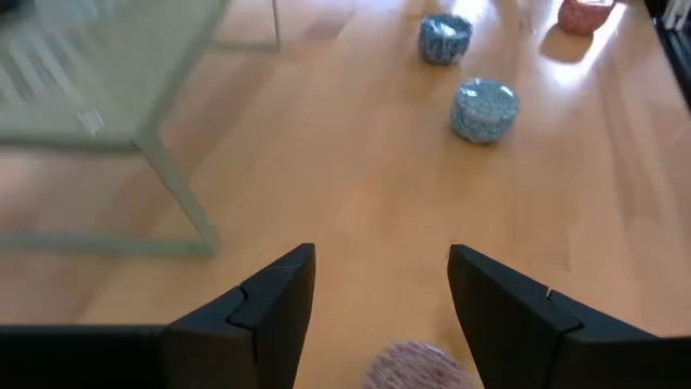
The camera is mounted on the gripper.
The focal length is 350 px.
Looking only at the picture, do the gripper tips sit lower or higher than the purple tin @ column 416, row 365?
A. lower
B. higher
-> B
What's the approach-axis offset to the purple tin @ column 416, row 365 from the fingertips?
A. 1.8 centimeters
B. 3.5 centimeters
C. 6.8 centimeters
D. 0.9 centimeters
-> C
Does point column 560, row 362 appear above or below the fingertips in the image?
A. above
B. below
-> B
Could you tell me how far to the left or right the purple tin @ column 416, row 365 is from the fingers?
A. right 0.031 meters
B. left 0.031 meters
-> A
